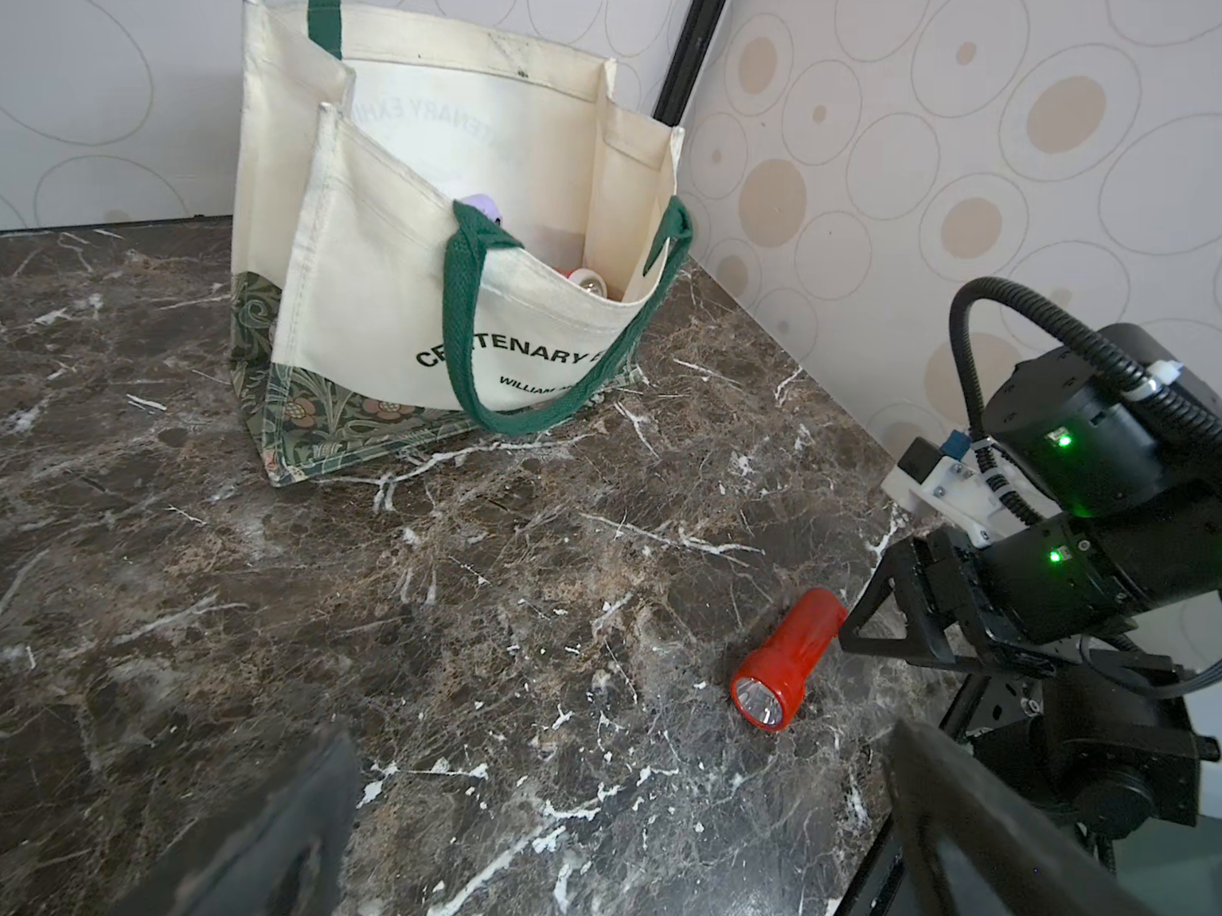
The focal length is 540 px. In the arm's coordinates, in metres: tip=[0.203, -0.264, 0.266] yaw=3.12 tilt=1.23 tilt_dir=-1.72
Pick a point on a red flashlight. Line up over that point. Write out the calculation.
Red flashlight: at (768, 680)
Where the gripper would land: (451, 898)
Gap right in the image ≈ 0.181 m
Gap up in the image ≈ 0.110 m
Image right, in the arm's axes = (cos(yaw), sin(yaw)) = (cos(3.12), sin(3.12)) = (-1.000, 0.022)
Image up, in the arm's axes = (-sin(yaw), cos(yaw)) = (-0.022, -1.000)
Move = gap right × image right + gap up × image up = 0.181 × (-1.000, 0.022) + 0.110 × (-0.022, -1.000) = (-0.183, -0.106) m
New position = tip + move = (0.203, -0.264) + (-0.183, -0.106) = (0.020, -0.370) m
Distance to move = √((-0.183)² + (-0.106)²) = 0.211 m
Already lined up (within 0.02 m)? 0.211 ≥ 0.02, so no
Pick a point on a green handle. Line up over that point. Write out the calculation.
Green handle: at (477, 236)
Where the gripper would land: (451, 898)
Gap right in the image ≈ -0.058 m (measured parallel to the ground, though from here the point appears right of the landing spot)
Gap up in the image ≈ 0.208 m
Image right, in the arm's axes = (cos(yaw), sin(yaw)) = (cos(3.12), sin(3.12)) = (-1.000, 0.022)
Image up, in the arm's axes = (-sin(yaw), cos(yaw)) = (-0.022, -1.000)
Move = gap right × image right + gap up × image up = -0.058 × (-1.000, 0.022) + 0.208 × (-0.022, -1.000) = (0.053, -0.209) m
New position = tip + move = (0.203, -0.264) + (0.053, -0.209) = (0.256, -0.473) m
Distance to move = √(0.053² + (-0.209)²) = 0.216 m
Already lined up (within 0.02 m)? 0.216 ≥ 0.02, so no
